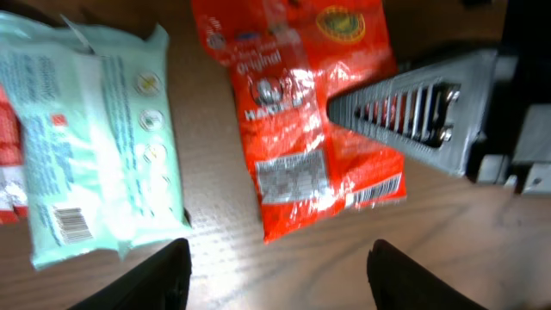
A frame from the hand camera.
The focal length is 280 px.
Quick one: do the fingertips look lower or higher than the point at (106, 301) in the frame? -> higher
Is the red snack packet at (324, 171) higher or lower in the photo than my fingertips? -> higher
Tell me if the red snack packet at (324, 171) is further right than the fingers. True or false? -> true
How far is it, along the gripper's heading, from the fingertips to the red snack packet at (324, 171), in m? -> approximately 0.089 m
